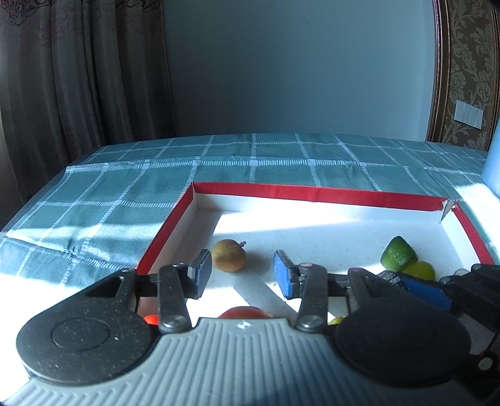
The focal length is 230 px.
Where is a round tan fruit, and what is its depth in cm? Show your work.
Pixel: (228, 254)
Opposite edges: (228, 239), (228, 272)
Span in pixels = 272 - 239 = 33 px
Physical span ≈ 2.7 cm
Depth = focal length × physical span / span in pixels = 230 × 2.7 / 33 = 18.8 cm
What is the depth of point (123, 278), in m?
0.083
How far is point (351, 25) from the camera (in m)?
0.674
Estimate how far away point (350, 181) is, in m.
0.309
